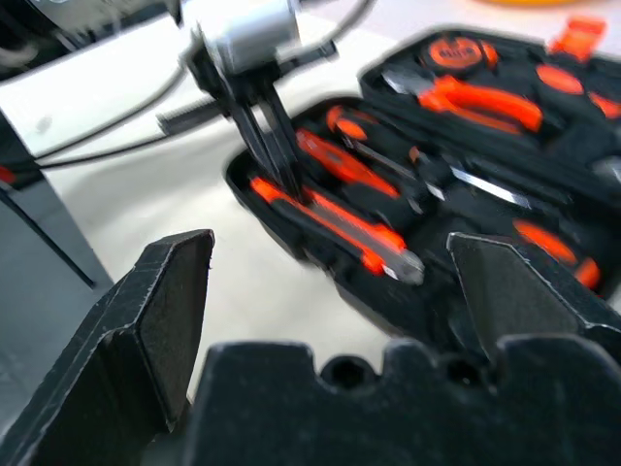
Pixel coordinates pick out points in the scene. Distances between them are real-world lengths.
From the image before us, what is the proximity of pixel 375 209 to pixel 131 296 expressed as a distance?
0.655ft

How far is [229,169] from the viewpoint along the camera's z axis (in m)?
0.283

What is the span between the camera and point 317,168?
0.930ft

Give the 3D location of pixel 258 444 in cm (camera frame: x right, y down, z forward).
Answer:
(-0.5, 2.2, 4.0)

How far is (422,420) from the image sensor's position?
42 millimetres

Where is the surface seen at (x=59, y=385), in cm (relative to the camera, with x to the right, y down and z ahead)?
(-3.4, 2.1, 5.2)

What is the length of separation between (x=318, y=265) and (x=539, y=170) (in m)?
0.145

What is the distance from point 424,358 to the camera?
50 millimetres

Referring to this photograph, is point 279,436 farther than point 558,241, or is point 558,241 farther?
point 558,241

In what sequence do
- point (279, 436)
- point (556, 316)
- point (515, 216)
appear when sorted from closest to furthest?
point (279, 436), point (556, 316), point (515, 216)

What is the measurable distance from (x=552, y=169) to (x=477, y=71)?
131 mm

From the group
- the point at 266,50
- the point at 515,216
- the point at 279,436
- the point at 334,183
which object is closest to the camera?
the point at 279,436

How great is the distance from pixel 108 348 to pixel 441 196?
0.225 metres

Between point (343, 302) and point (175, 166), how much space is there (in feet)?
0.670

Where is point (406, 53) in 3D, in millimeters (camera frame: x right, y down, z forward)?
(91, -163, 355)

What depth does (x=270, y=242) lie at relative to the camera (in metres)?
0.267

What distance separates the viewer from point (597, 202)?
213mm

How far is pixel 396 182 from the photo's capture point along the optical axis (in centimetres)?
26.2

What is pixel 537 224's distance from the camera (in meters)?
0.219

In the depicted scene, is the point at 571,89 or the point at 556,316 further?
the point at 571,89

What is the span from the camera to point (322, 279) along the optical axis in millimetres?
241

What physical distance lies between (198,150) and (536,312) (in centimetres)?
32.7
